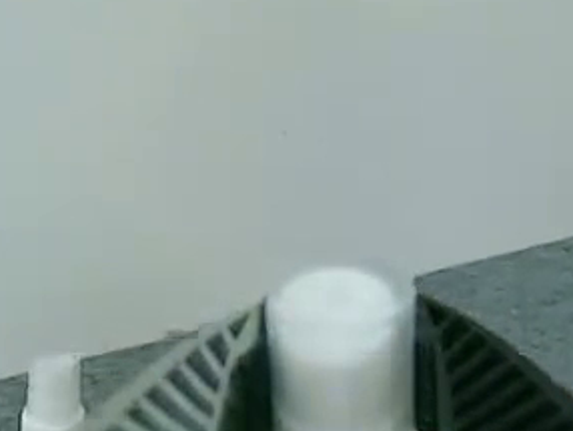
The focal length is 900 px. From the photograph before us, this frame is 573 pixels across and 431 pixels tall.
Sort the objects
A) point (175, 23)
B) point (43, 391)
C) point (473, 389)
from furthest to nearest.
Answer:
point (175, 23)
point (43, 391)
point (473, 389)

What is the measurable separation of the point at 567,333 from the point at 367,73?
241mm

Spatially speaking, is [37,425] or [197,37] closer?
[37,425]

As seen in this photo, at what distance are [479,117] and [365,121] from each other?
0.345 feet

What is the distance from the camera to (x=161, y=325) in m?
0.633

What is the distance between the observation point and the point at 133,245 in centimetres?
59.6

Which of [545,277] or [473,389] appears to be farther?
[545,277]

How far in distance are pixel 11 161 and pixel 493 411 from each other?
1.550 feet

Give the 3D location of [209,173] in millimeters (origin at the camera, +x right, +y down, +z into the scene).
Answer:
(-50, -28, 597)

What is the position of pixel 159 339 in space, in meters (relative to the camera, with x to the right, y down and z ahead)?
(-0.083, 0.081, 0.613)

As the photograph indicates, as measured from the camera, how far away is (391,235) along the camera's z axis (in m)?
0.698

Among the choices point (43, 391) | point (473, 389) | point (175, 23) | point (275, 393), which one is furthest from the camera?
point (175, 23)

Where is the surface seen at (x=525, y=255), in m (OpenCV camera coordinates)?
(0.201, 0.034, 0.747)

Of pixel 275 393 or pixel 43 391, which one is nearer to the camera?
pixel 275 393

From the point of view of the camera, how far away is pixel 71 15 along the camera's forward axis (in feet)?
1.684

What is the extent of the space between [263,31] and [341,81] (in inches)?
2.83

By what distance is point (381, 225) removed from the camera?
68.8 cm

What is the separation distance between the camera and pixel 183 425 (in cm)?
10.2

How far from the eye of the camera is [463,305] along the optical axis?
2.204ft

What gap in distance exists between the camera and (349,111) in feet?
2.052

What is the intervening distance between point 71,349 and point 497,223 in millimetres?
352

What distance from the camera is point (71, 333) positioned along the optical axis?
0.604m

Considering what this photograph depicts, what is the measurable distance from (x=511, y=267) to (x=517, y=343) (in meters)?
0.109
